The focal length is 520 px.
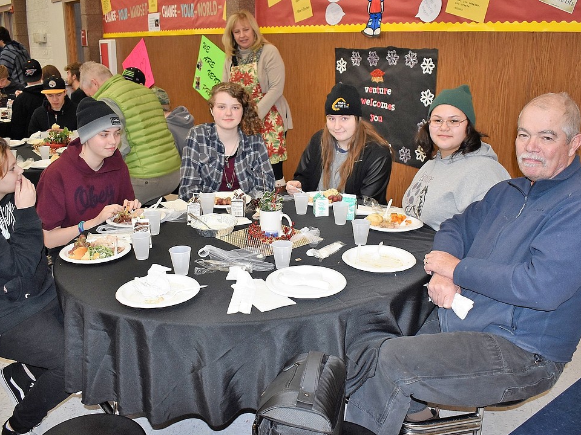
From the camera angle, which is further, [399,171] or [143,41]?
[143,41]

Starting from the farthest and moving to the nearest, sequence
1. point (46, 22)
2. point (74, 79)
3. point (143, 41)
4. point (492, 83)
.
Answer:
point (46, 22), point (143, 41), point (74, 79), point (492, 83)

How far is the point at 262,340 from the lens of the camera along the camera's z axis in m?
1.67

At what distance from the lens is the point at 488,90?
3.74 meters

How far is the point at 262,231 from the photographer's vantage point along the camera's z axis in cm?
237

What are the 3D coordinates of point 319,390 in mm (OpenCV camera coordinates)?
(75, 447, 1353)

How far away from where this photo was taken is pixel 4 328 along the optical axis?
6.81 ft

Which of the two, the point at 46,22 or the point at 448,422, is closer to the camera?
the point at 448,422

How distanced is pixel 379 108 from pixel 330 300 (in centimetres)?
325

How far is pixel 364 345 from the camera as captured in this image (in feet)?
5.94

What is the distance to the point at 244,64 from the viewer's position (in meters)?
5.00

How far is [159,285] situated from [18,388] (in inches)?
45.5

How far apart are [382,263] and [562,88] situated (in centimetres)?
205

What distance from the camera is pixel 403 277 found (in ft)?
6.47

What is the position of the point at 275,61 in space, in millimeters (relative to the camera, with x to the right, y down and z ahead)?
(-141, -1470, 4921)

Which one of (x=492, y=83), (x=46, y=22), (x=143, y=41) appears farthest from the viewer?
(x=46, y=22)

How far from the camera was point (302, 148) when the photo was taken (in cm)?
572

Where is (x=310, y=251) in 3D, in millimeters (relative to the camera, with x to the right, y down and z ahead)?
(81, 140, 2188)

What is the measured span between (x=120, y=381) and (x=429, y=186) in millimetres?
1743

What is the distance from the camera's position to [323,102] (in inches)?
208

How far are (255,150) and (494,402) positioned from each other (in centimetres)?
210

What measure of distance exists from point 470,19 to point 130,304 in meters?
3.25

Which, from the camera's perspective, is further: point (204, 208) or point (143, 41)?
point (143, 41)
